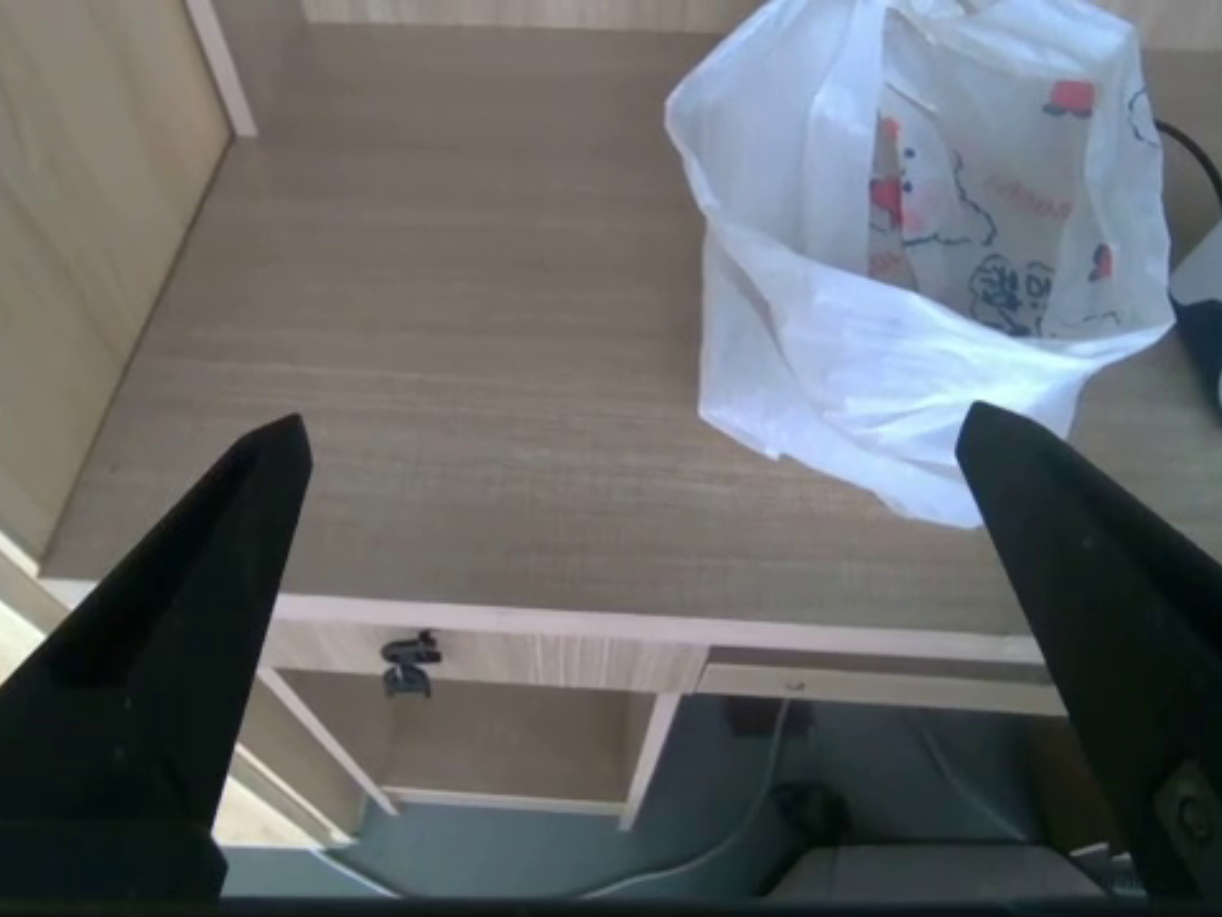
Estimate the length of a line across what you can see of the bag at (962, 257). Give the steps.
Physical span ~ 20.6 cm
Opposite edges: (703, 275), (1168, 244)
Span in pixels = sqrt((1168 - 703)**2 + (275 - 244)**2) = 466 px
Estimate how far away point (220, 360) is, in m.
0.44
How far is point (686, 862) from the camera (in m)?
0.94
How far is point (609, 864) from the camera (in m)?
0.94
